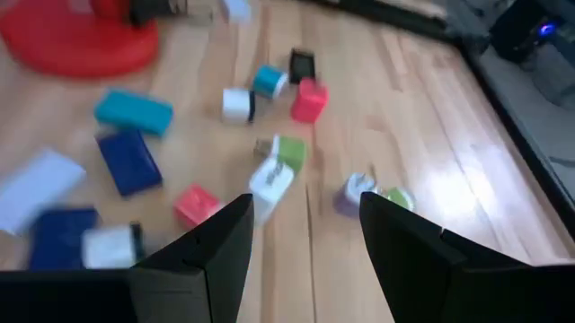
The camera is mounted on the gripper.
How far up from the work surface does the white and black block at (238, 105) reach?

30 millimeters.

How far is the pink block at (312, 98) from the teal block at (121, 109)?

193 millimeters.

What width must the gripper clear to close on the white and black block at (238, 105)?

34 millimeters.

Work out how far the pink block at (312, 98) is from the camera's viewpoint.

328 millimeters.

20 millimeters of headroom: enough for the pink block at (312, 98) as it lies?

No.

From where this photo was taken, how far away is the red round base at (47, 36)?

290 millimeters.

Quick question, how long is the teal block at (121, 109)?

65 millimeters.

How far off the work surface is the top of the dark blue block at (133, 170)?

17 millimeters.

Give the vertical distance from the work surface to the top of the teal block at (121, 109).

16 millimeters.

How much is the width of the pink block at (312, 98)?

33 millimeters.

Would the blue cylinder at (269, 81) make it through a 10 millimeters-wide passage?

No.

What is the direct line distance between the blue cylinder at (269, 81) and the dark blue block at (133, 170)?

177 millimeters.

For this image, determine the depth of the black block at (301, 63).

403 millimeters.

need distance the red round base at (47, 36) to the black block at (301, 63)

283 millimeters.

